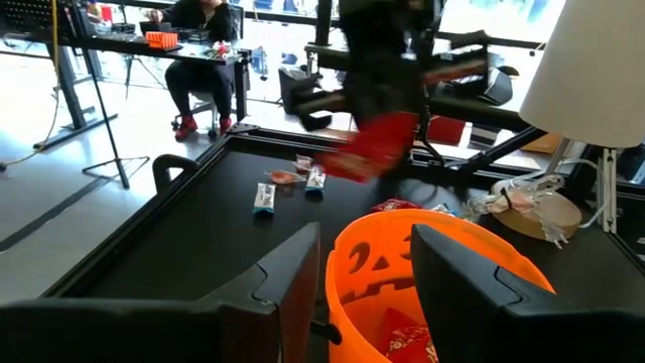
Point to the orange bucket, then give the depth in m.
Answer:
(379, 288), 0.356 m

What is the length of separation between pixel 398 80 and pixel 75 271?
0.402 meters

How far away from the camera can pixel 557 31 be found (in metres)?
0.438

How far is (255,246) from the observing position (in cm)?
45.3

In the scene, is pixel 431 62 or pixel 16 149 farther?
pixel 16 149

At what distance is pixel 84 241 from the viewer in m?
1.586

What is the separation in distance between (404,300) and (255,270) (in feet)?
1.079

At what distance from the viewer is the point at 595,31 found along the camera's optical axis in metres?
0.395

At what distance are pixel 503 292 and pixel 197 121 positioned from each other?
2.994m

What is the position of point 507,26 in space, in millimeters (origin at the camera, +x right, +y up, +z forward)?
(1757, 1525, 3118)

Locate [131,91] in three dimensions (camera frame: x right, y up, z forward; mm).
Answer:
(-2011, 968, 3352)

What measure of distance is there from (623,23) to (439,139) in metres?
2.632

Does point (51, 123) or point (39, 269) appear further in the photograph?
point (51, 123)

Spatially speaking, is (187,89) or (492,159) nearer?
(492,159)

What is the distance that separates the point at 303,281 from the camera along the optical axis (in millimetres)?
76

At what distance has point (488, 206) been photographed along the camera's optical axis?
53.5cm

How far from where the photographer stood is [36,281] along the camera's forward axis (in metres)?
1.369

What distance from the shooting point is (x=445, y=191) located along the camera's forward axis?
62.3 centimetres
